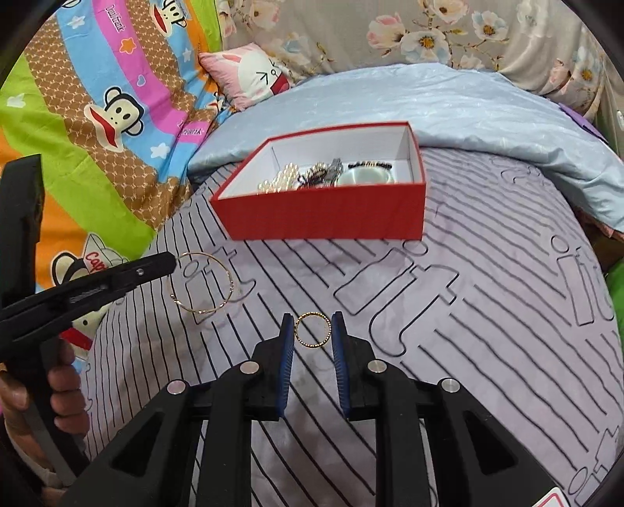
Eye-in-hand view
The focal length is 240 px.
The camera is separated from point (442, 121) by 33.4 cm.
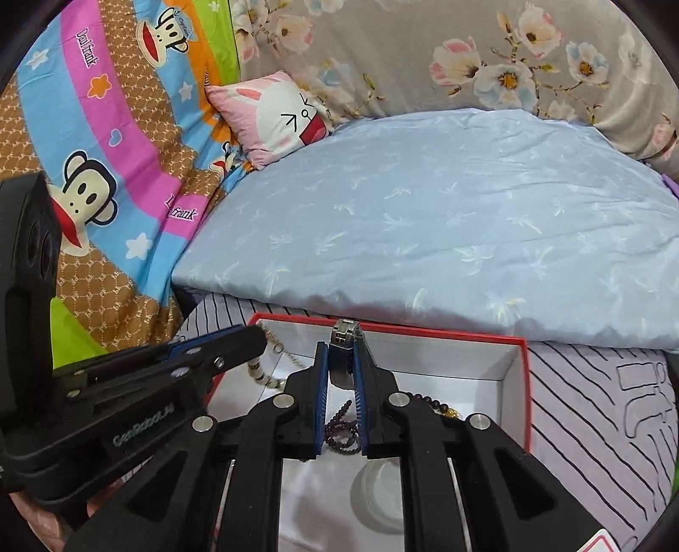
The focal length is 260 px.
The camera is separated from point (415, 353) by 19.4 cm.
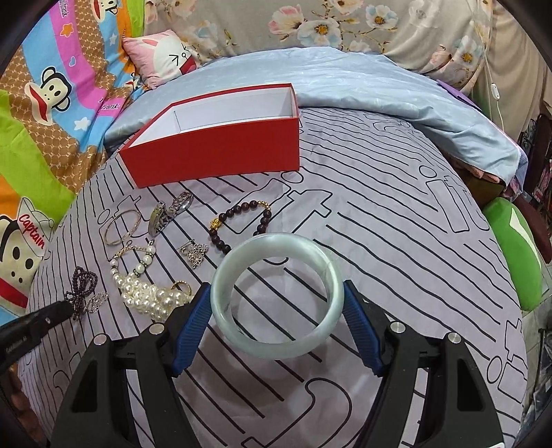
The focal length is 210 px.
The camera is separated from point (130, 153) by 20.5 cm.
